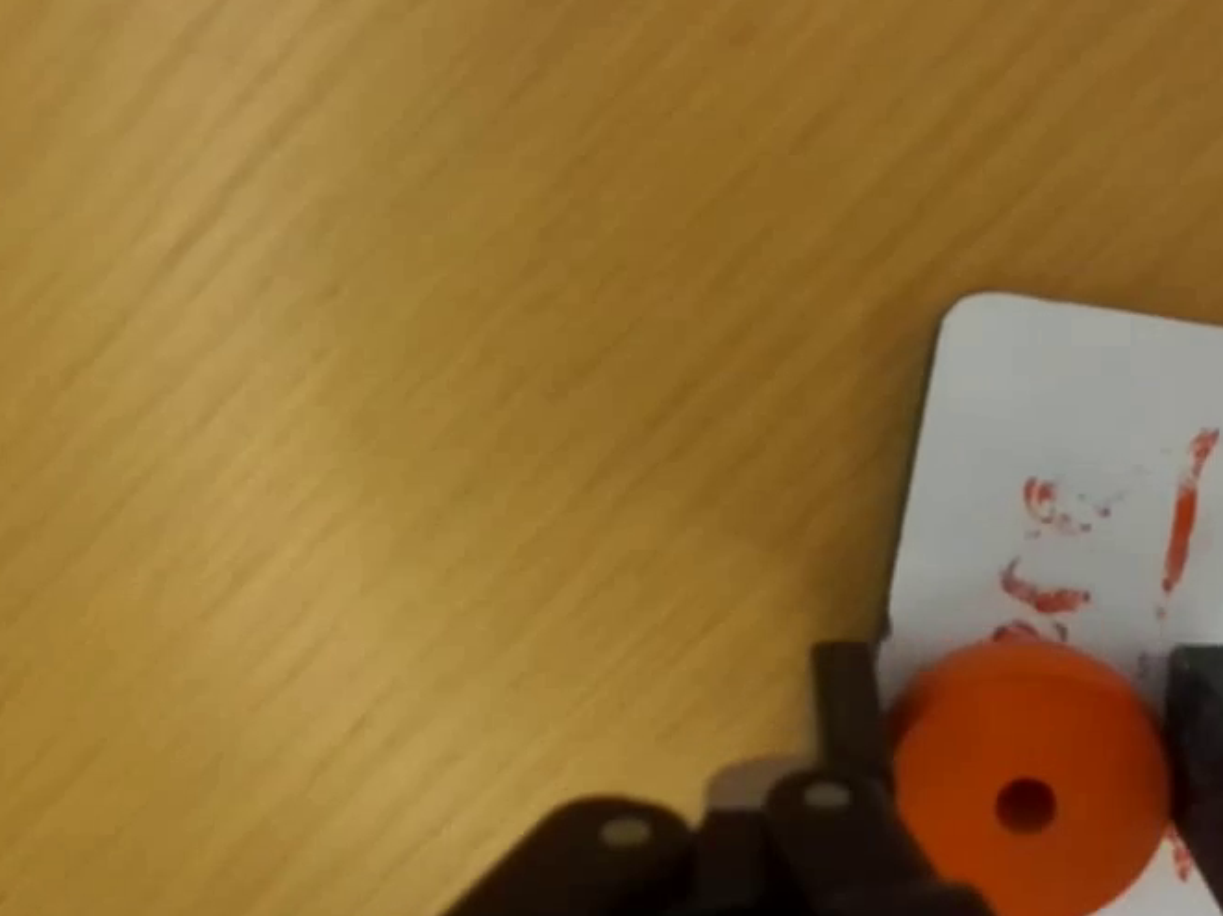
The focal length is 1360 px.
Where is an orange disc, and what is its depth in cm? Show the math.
Position in the image: (1025, 757)
Edges: (952, 654), (1113, 896)
Span in pixels = √((1113 − 952)² + (896 − 654)²) = 291 px
Physical span ≈ 3.6 cm
Depth = focal length × physical span / span in pixels = 1360 × 3.6 / 291 = 16.8 cm
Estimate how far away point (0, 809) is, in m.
0.187
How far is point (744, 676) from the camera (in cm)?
18.2
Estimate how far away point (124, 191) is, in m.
0.164
